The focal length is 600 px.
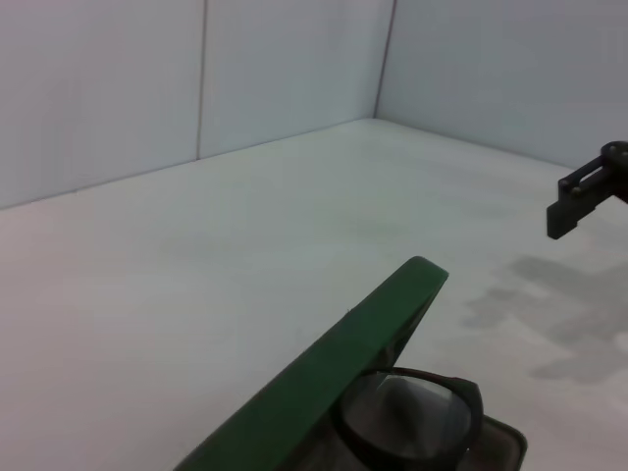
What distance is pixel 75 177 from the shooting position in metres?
0.443

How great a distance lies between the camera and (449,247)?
18.32 inches

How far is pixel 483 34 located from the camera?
75.3cm

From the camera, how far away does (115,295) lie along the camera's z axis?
33.3 centimetres

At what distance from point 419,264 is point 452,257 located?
22.2 centimetres

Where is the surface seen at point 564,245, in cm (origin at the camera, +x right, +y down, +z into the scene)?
(21.5, 0.6, 50.6)

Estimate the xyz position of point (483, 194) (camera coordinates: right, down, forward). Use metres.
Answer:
(0.176, -0.044, 0.603)

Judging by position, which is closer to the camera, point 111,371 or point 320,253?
point 111,371

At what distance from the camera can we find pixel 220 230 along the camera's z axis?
43.2 cm

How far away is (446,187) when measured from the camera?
1.988ft

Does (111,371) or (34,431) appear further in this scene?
(111,371)

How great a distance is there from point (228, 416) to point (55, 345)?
93mm

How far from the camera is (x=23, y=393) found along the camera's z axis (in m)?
0.254

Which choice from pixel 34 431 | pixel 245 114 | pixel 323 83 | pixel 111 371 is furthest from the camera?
pixel 323 83

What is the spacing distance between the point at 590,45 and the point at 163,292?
60.4cm

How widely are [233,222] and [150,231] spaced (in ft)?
0.207

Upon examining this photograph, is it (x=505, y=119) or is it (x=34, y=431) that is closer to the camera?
(x=34, y=431)

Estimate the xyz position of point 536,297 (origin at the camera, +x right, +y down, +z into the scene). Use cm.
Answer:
(15.4, 4.0, 40.8)

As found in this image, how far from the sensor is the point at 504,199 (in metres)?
0.600

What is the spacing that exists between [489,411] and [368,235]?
0.653 feet

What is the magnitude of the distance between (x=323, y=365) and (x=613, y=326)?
288 millimetres

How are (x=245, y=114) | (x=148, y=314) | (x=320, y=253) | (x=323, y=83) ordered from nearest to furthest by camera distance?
(x=148, y=314), (x=320, y=253), (x=245, y=114), (x=323, y=83)

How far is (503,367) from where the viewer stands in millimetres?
325
